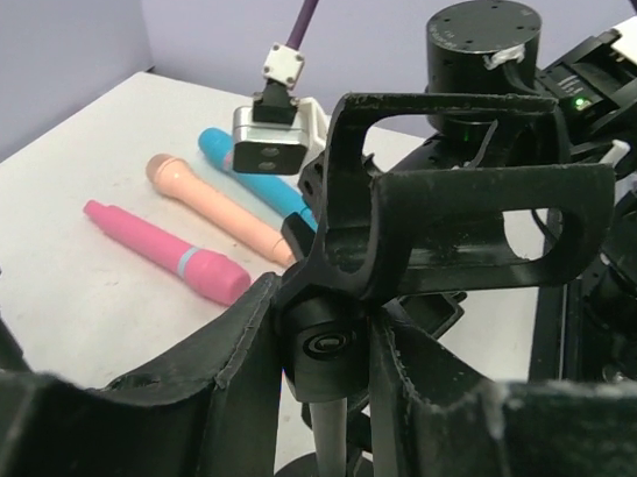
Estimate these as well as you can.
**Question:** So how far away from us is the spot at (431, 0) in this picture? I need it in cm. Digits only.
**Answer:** 67.3

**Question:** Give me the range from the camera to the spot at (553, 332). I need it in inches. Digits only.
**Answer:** 19.9

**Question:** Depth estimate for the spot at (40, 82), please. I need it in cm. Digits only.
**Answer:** 72.3

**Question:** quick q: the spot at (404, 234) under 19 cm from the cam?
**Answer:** yes

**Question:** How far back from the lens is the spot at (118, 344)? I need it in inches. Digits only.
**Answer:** 19.3

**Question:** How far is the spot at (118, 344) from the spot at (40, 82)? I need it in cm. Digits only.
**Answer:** 44.7

